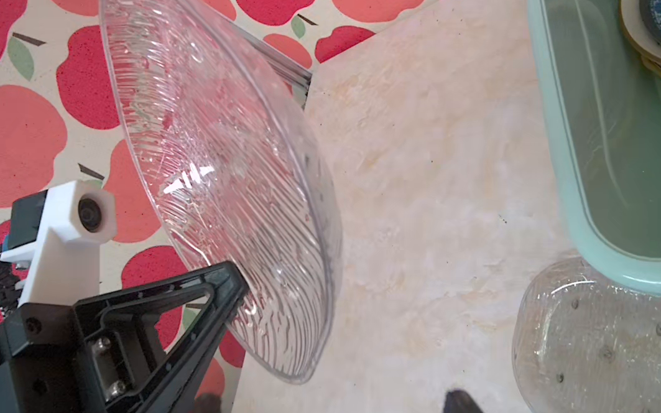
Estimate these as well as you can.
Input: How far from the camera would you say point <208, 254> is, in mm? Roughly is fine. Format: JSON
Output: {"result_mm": 223}
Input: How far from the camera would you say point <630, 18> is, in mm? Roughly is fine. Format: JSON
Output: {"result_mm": 355}
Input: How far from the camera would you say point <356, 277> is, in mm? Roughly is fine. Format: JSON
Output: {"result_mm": 644}
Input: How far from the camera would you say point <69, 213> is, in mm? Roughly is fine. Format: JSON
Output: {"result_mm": 232}
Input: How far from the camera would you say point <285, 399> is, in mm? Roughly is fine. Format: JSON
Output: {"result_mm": 697}
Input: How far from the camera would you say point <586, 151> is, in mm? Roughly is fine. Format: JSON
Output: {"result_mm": 248}
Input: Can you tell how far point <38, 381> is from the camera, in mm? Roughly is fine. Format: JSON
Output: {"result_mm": 182}
